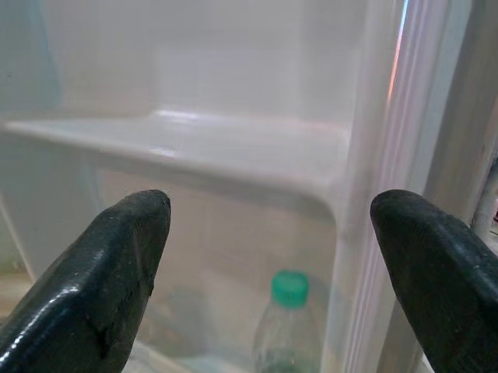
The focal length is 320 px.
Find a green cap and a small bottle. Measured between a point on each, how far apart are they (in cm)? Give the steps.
Green cap: pixel (289, 284), depth ≈ 24.3 cm
Small bottle: pixel (285, 339), depth ≈ 26.5 cm
Difference in the image plane ≈ 5.4 cm
Depth difference = 26.5 - 24.3 = 2.2 cm
Straight-line distance = √(difference in the image plane² + depth difference²) = √(5.4² + 2.2²) = 5.8 cm
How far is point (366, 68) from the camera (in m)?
0.142
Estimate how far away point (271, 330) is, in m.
0.280
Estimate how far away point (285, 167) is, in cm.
17.1
